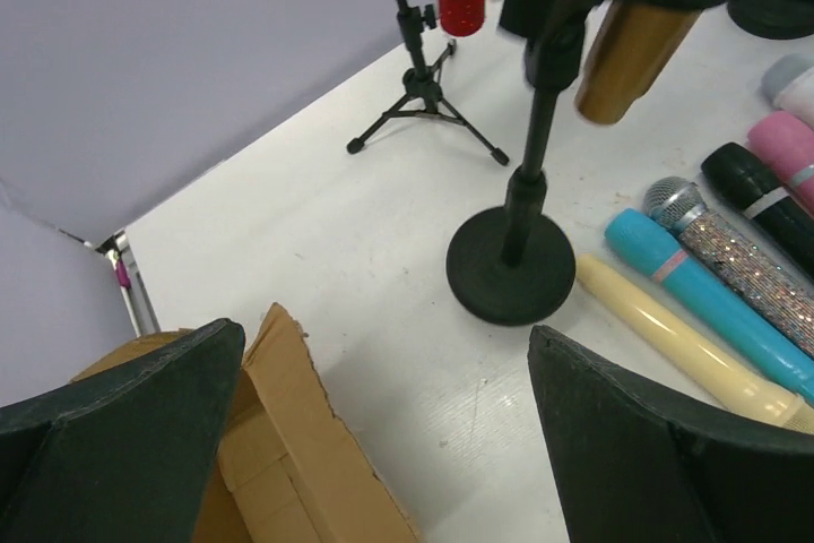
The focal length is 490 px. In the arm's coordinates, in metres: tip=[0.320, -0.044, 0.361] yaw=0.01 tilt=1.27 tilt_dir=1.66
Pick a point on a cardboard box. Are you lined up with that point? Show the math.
Cardboard box: pixel (320, 489)
Where the gripper would land if lowered straight down: (482, 426)
Gap right in the picture ≈ -0.102 m
Gap up in the picture ≈ -0.053 m
Picture right, in the arm's axes = (cos(yaw), sin(yaw)) = (cos(0.01), sin(0.01)) = (1.000, 0.010)
Picture up, in the arm's axes = (-sin(yaw), cos(yaw)) = (-0.010, 1.000)
Move = gap right × picture right + gap up × picture up = -0.102 × (1.000, 0.010) + (-0.053) × (-0.010, 1.000) = (-0.101, -0.054) m
Target = tip + move = (0.320, -0.044) + (-0.101, -0.054) = (0.219, -0.098) m
Distance to move = √((-0.101)² + (-0.054)²) = 0.115 m
Lined up (within 0.02 m)? 0.115 ≥ 0.02, so no
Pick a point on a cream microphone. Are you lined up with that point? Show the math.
Cream microphone: pixel (750, 396)
Where the gripper would land if lowered straight down: (482, 426)
Gap right in the picture ≈ 0.217 m
Gap up in the picture ≈ 0.017 m
Picture right, in the arm's axes = (cos(yaw), sin(yaw)) = (cos(0.01), sin(0.01)) = (1.000, 0.010)
Picture up, in the arm's axes = (-sin(yaw), cos(yaw)) = (-0.010, 1.000)
Move = gap right × picture right + gap up × picture up = 0.217 × (1.000, 0.010) + 0.017 × (-0.010, 1.000) = (0.217, 0.019) m
Target = tip + move = (0.320, -0.044) + (0.217, 0.019) = (0.537, -0.025) m
Distance to move = √(0.217² + 0.019²) = 0.218 m
Lined up (within 0.02 m)? 0.218 ≥ 0.02, so no
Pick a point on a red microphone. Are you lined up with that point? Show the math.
Red microphone: pixel (457, 23)
Where the gripper would land if lowered straight down: (482, 426)
Gap right in the picture ≈ 0.011 m, ignoring height (the point only appears left of the landing spot because of the viewpoint)
Gap up in the picture ≈ 0.300 m
Picture right, in the arm's axes = (cos(yaw), sin(yaw)) = (cos(0.01), sin(0.01)) = (1.000, 0.010)
Picture up, in the arm's axes = (-sin(yaw), cos(yaw)) = (-0.010, 1.000)
Move = gap right × picture right + gap up × picture up = 0.011 × (1.000, 0.010) + 0.300 × (-0.010, 1.000) = (0.008, 0.300) m
Target = tip + move = (0.320, -0.044) + (0.008, 0.300) = (0.328, 0.256) m
Distance to move = √(0.008² + 0.300²) = 0.300 m
Lined up (within 0.02 m)? 0.300 ≥ 0.02, so no
